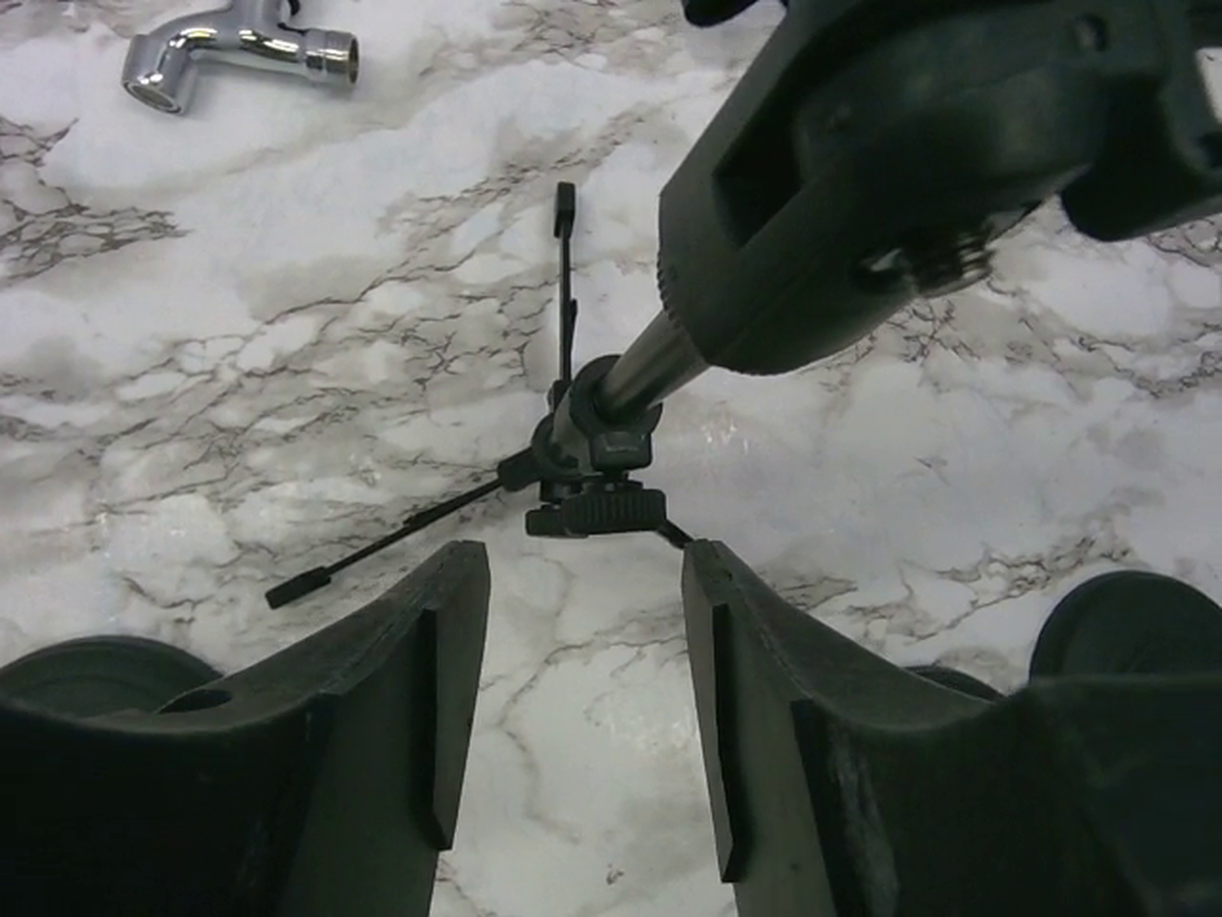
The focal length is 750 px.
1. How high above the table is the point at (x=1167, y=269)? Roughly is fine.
0 centimeters
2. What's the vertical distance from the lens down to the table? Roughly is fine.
30 centimeters
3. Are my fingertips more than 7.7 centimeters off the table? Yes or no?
yes
